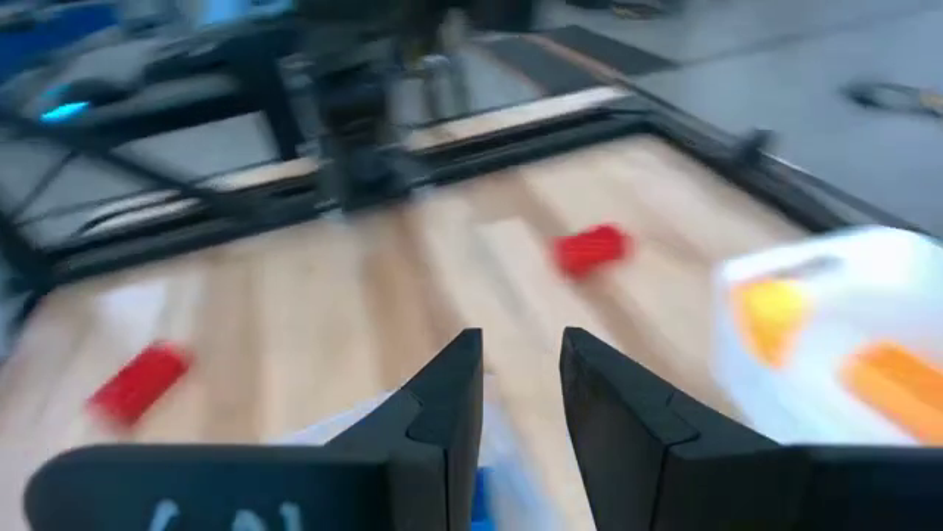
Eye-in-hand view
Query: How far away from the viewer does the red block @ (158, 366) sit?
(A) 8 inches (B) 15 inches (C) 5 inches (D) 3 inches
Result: B
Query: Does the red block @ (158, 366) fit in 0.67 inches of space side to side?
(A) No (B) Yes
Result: A
